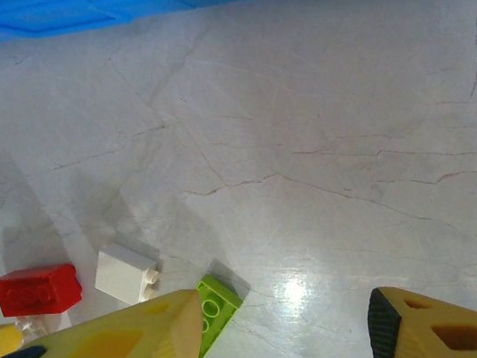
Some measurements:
If a tape measure were stretched from the white lego near (127,275) to the red lego near (44,290), which way would it unroll in the image, right or left? -> left
Someone behind the camera has a finger on the green lego near (221,303). Should I tell them to slide it right or left to reach the red lego near (44,290)? -> left
If you sort the white lego near (127,275) and the green lego near (221,303) by x ascending, which is at index 0, the green lego near (221,303) or the white lego near (127,275)? -> the white lego
